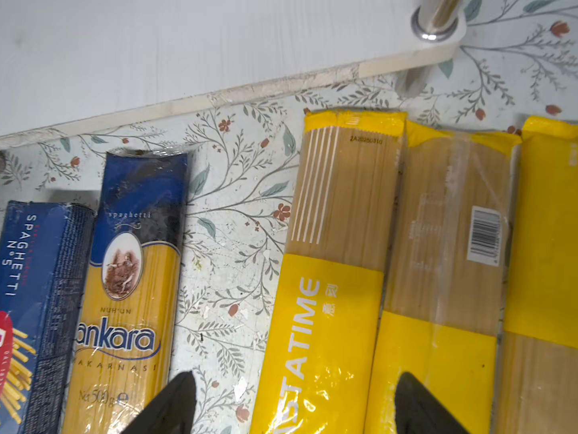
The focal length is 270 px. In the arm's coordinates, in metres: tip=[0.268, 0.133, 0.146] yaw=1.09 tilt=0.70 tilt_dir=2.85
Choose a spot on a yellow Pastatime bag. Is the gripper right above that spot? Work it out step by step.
Yellow Pastatime bag: at (318, 359)
Where the gripper would land: (316, 339)
Offset right in the picture ~ 0.001 m
Offset up in the picture ~ -0.013 m
Picture right, in the arm's axes = (cos(yaw), sin(yaw)) = (cos(1.09), sin(1.09)) = (0.462, 0.887)
Picture up, in the arm's axes = (-sin(yaw), cos(yaw)) = (-0.887, 0.462)
Move = offset right * picture right + offset up * picture up = 0.001 * (0.462, 0.887) + (-0.013) * (-0.887, 0.462) = (0.012, -0.005) m
New position = tip + move = (0.268, 0.133) + (0.012, -0.005) = (0.280, 0.128) m
Distance to move = sqrt(0.012**2 + (-0.005)**2) = 0.013 m
Lined up (within 0.02 m)? 0.013 < 0.02, so yes
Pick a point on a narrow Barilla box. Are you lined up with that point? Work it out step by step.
Narrow Barilla box: at (17, 381)
Where the gripper would land: (316, 339)
Offset right in the picture ~ -0.248 m
Offset up in the picture ~ -0.032 m
Picture right, in the arm's axes = (cos(yaw), sin(yaw)) = (cos(1.09), sin(1.09)) = (0.462, 0.887)
Picture up, in the arm's axes = (-sin(yaw), cos(yaw)) = (-0.887, 0.462)
Move = offset right * picture right + offset up * picture up = -0.248 * (0.462, 0.887) + (-0.032) * (-0.887, 0.462) = (-0.086, -0.235) m
New position = tip + move = (0.268, 0.133) + (-0.086, -0.235) = (0.182, -0.102) m
Distance to move = sqrt((-0.086)**2 + (-0.235)**2) = 0.250 m
Lined up (within 0.02 m)? 0.250 >= 0.02, so no
